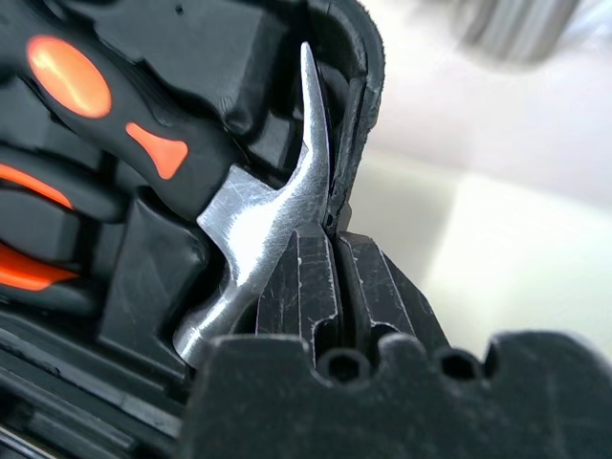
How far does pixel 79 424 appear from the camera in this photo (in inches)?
5.25

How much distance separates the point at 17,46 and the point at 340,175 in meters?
0.116

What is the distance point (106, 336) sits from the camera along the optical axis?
0.470 feet

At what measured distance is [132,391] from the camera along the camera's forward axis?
0.133m

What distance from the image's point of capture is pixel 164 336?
137 millimetres

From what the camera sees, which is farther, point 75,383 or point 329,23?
point 75,383

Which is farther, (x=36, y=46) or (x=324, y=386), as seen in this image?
(x=36, y=46)

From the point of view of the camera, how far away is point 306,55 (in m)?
0.116

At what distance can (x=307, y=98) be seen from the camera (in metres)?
0.115

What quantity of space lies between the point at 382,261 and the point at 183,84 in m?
0.089

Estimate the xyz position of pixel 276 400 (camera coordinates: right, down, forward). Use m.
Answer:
(-0.004, 0.024, 0.053)

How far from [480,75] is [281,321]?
0.884 ft

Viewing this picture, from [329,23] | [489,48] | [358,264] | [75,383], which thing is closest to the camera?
[358,264]

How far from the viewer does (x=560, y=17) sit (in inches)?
10.20

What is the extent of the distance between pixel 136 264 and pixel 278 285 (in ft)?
0.264

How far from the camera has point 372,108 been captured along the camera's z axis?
109 mm

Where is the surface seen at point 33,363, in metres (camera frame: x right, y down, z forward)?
(-0.103, 0.053, 0.143)

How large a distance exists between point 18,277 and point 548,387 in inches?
6.82

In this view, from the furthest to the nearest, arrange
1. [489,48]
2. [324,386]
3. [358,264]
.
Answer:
[489,48] → [358,264] → [324,386]

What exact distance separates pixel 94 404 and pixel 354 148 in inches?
4.99

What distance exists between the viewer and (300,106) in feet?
0.421

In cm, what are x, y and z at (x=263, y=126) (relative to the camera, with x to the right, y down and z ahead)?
(-1.3, -3.3, 12.5)

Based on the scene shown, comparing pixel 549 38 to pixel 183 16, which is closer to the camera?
pixel 183 16
